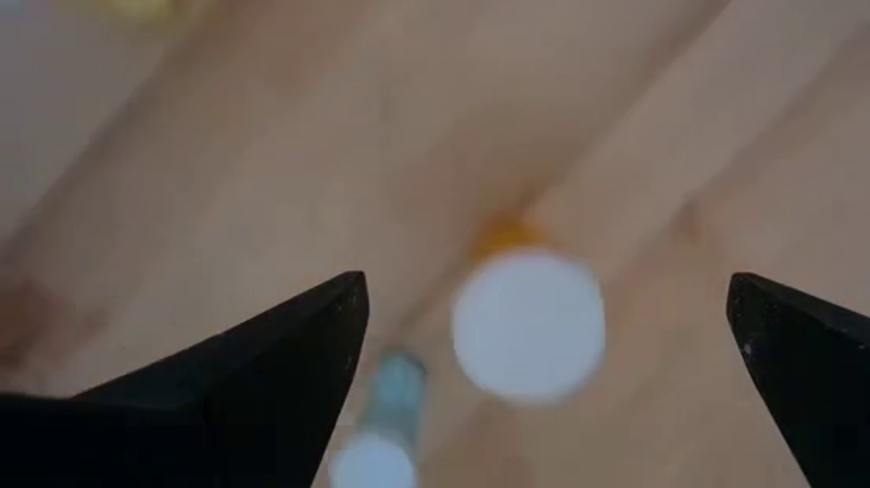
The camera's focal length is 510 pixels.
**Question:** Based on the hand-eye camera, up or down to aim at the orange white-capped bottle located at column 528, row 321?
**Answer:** down

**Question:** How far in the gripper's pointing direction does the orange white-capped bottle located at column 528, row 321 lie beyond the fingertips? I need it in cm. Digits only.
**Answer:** 4

